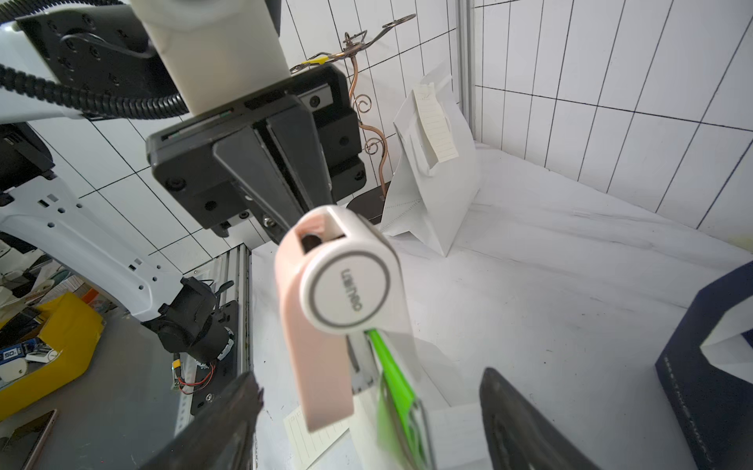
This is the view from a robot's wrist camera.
I need to move sideways to line up with the plain white bag seen at column 432, row 191, and the move is 0.11m to the right.
